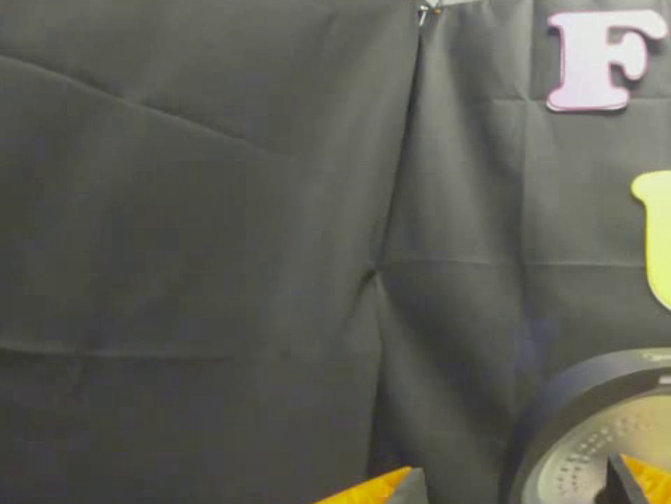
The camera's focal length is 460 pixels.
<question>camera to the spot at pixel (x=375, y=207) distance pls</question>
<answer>about 1.017 meters</answer>
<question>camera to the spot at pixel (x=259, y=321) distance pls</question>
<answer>about 0.799 meters</answer>
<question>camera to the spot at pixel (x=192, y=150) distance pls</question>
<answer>about 0.727 meters</answer>
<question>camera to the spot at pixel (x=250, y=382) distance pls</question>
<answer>about 0.766 meters</answer>
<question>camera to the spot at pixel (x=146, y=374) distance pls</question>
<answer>about 0.638 meters</answer>
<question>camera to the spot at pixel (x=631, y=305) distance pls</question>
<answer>about 0.672 meters</answer>
